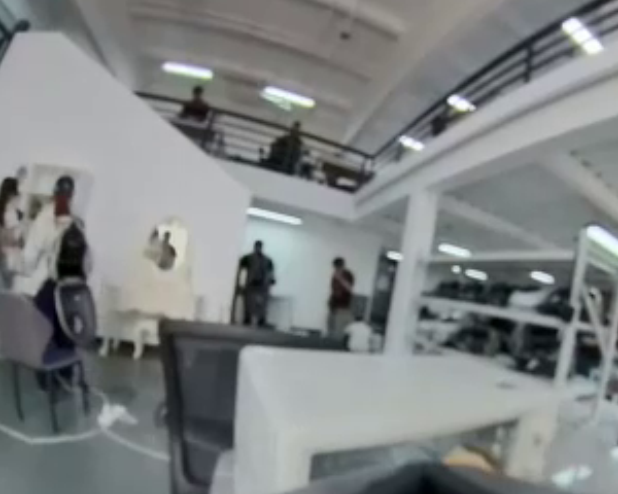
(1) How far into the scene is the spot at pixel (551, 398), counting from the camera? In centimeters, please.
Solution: 31.9 centimeters
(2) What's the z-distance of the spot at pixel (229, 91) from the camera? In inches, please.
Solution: 312.5 inches
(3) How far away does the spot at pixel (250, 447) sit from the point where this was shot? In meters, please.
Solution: 0.309 meters
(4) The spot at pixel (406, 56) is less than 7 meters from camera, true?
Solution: yes
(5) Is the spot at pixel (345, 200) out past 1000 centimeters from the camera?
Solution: no
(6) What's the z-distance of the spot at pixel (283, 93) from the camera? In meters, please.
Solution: 7.599 meters
